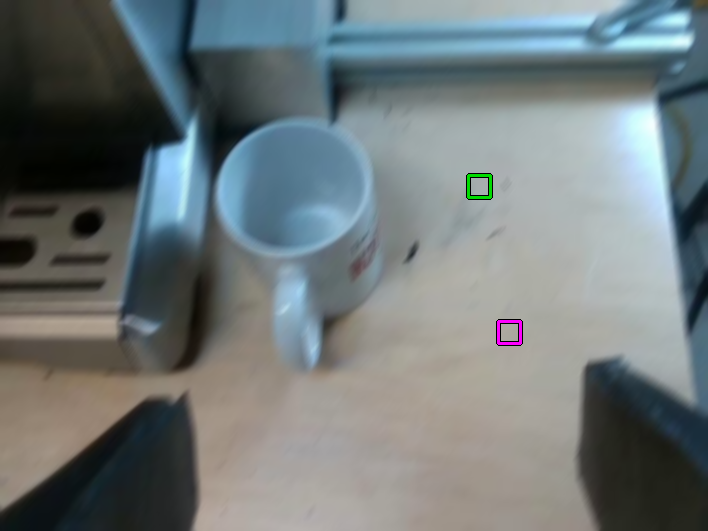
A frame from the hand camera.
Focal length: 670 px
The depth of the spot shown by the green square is 17.7in.
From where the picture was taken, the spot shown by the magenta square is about 16.1in away.
